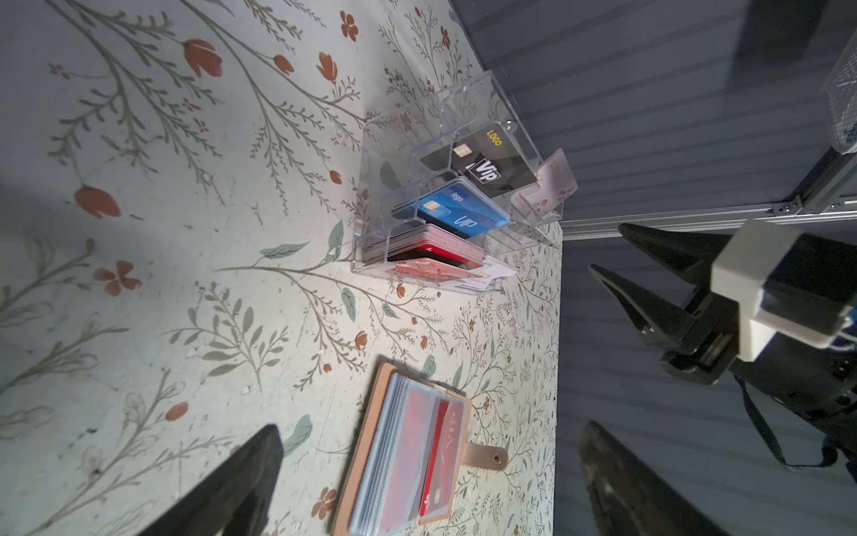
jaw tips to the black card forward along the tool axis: 15 cm
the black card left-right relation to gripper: right
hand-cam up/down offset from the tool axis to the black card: up 6 cm
